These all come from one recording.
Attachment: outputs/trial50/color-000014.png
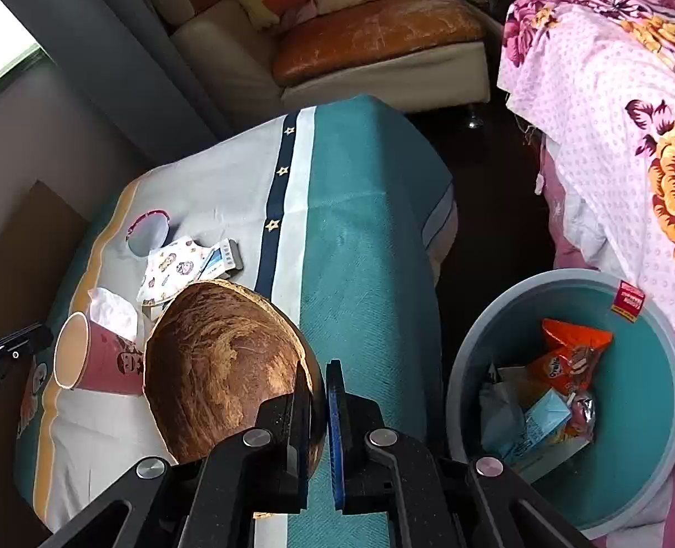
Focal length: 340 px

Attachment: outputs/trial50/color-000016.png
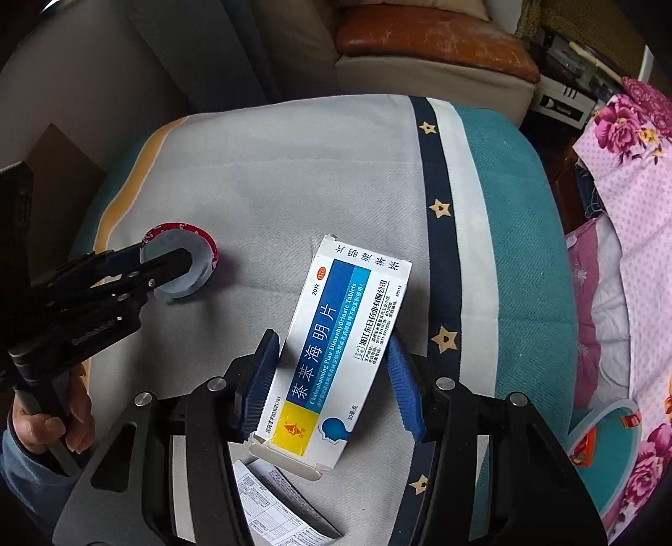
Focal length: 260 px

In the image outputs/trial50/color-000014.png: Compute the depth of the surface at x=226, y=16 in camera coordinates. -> approximately 80.6 centimetres
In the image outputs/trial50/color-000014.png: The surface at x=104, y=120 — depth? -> approximately 68.1 centimetres
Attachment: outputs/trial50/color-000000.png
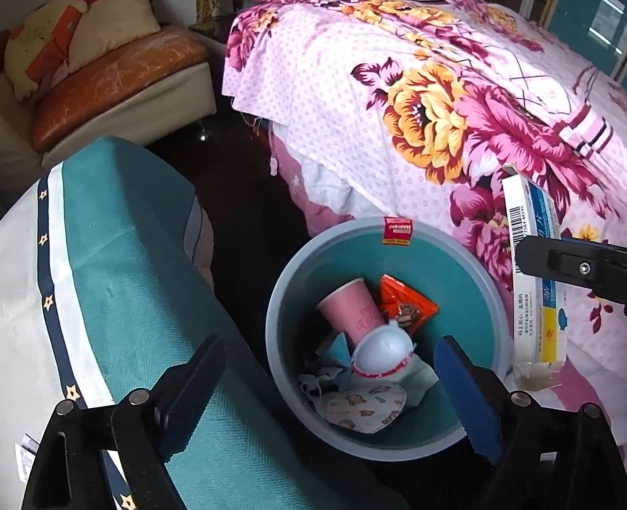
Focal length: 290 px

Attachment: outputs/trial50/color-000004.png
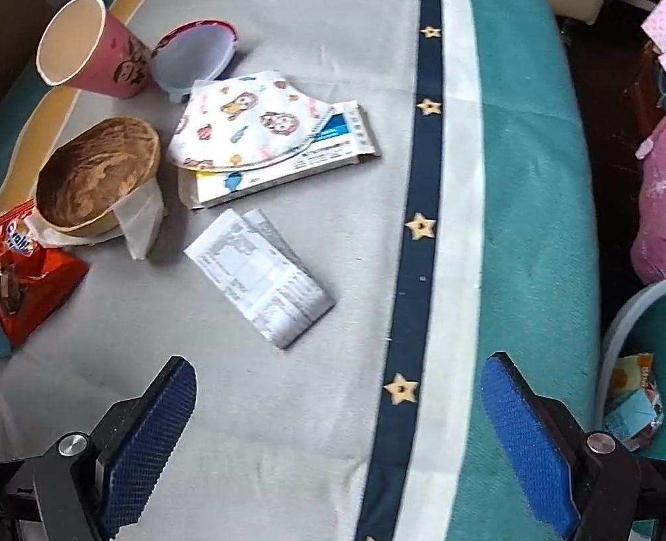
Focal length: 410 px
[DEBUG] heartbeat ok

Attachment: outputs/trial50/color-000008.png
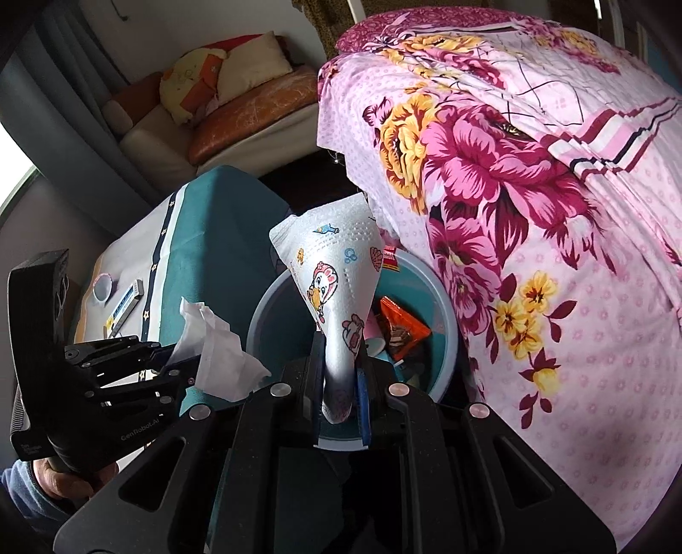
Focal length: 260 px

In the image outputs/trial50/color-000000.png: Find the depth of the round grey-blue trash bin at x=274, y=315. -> approximately 23.8 centimetres
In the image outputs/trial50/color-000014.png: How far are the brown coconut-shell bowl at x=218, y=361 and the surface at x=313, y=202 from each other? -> approximately 21.8 centimetres
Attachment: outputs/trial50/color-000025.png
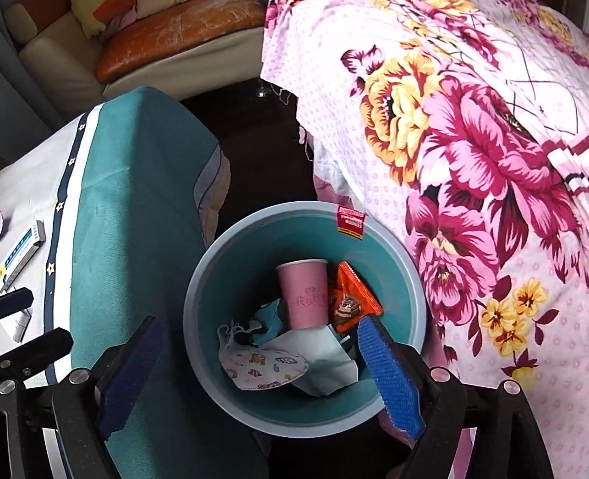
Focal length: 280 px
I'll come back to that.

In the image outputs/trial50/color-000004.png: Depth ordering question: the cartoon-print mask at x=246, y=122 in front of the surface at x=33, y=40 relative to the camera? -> yep
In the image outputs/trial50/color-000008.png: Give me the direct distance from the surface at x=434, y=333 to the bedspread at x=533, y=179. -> approximately 22.6 centimetres
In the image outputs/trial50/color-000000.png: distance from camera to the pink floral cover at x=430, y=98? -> approximately 23.9 centimetres
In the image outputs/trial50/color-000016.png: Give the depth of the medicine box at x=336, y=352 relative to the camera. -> approximately 11.1 centimetres
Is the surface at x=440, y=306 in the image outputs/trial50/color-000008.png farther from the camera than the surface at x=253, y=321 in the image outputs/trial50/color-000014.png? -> yep
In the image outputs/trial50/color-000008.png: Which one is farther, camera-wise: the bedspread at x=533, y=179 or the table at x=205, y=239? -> the table
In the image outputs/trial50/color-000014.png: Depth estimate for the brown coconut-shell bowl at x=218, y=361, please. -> approximately 14.8 centimetres
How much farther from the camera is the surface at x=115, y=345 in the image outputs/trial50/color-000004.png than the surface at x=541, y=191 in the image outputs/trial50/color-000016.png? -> 6.9 centimetres
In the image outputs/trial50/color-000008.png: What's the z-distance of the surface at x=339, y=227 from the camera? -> approximately 11.2 centimetres
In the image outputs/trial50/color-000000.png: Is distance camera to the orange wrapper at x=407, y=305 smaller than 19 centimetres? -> nope
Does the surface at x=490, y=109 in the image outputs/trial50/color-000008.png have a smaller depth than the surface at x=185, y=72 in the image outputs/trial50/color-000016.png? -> yep
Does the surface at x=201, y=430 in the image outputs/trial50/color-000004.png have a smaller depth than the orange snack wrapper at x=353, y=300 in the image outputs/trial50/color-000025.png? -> yep
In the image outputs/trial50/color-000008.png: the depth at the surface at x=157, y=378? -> approximately 12.4 centimetres
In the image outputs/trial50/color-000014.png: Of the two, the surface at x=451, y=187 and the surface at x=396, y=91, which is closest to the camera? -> the surface at x=451, y=187
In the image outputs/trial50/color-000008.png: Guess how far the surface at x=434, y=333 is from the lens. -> approximately 31.3 centimetres
